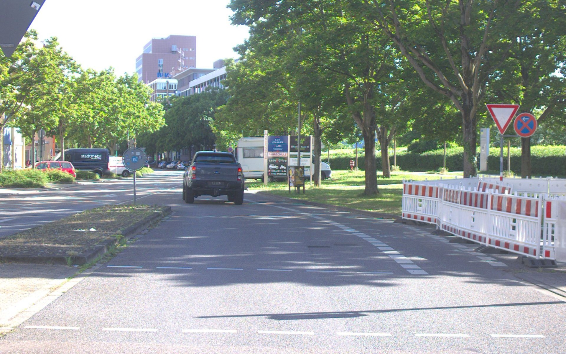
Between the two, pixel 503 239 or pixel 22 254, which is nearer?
pixel 22 254

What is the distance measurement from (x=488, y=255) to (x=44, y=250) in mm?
7119

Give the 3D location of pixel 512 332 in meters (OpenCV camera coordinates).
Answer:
(2.10, 1.44, 9.19)

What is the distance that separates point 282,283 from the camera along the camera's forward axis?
12.5m

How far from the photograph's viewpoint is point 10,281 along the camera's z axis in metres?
11.8

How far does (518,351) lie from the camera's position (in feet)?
27.1

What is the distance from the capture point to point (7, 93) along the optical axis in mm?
57668

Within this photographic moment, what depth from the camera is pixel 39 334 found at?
8558 millimetres

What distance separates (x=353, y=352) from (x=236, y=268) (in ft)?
19.5

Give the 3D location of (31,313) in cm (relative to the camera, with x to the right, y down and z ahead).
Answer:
(-241, 134, 974)

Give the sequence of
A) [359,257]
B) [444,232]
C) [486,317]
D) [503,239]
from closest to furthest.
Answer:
1. [486,317]
2. [359,257]
3. [503,239]
4. [444,232]

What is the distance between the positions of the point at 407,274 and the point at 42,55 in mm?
49317

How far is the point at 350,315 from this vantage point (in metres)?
10.1

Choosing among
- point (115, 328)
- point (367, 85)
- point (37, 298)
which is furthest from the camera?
point (367, 85)

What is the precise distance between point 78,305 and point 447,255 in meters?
8.00

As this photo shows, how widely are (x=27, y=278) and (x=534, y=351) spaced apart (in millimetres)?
6516

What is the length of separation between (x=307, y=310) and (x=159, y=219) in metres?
13.1

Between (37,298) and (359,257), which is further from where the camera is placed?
(359,257)

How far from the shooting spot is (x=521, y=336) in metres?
8.92

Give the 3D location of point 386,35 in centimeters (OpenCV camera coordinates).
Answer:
(364, -473, 3478)

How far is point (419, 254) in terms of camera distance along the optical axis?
16.6 meters

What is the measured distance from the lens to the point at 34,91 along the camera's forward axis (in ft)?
192
